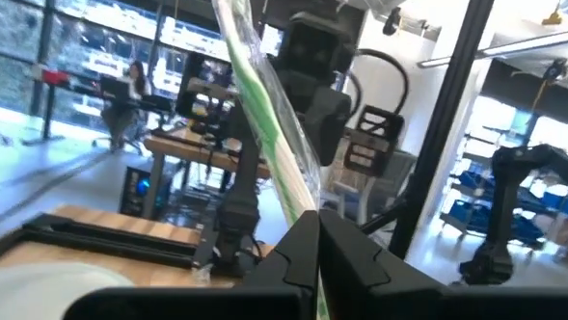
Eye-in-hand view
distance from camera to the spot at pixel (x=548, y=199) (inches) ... 156
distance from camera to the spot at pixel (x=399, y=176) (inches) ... 96
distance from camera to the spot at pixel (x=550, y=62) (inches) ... 151
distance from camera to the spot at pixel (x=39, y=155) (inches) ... 133
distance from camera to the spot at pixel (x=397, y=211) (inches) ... 25
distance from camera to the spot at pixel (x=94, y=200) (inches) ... 107
